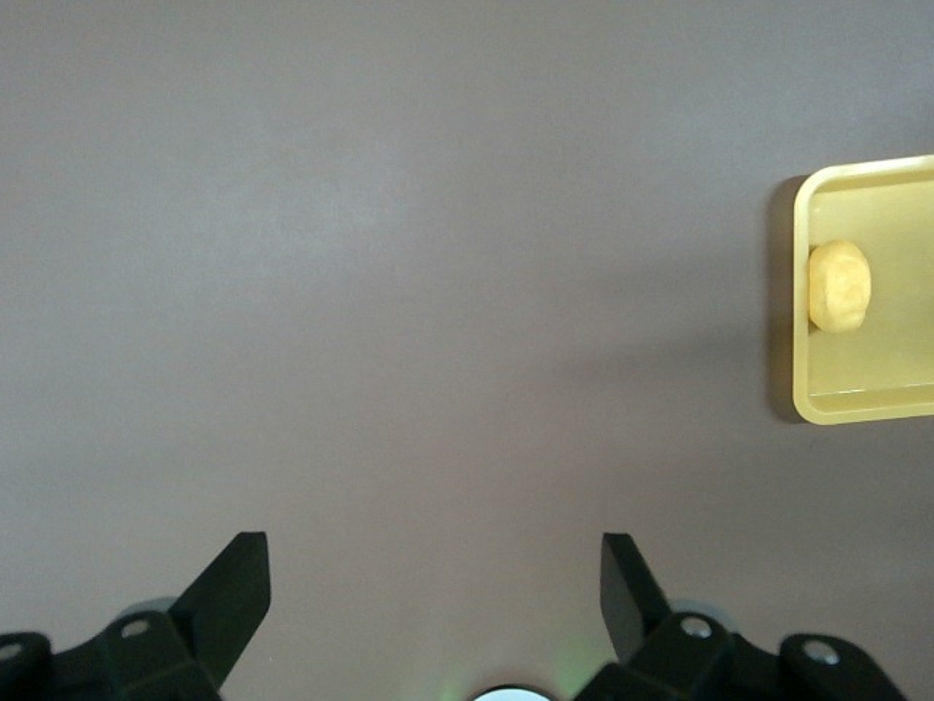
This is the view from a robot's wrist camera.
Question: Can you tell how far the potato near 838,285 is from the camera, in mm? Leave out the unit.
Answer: 546

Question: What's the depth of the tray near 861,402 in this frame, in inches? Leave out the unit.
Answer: 23.7

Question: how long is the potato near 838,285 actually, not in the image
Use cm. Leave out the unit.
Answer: 8.9

